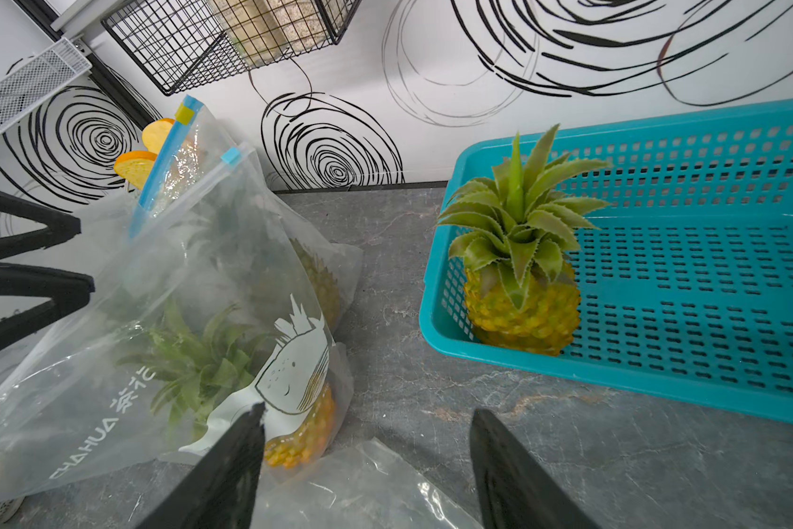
I need the teal basket at (701, 270) at the pineapple at (522, 319). Do I move it left or right in the picture?
left
Would a person carrying the teal basket at (701, 270) over to the bag at (185, 374) have to move it toward the right or the left side of the photo?
left
Toward the bag at (185, 374) in the image: is the teal basket at (701, 270) moved up or down?
down
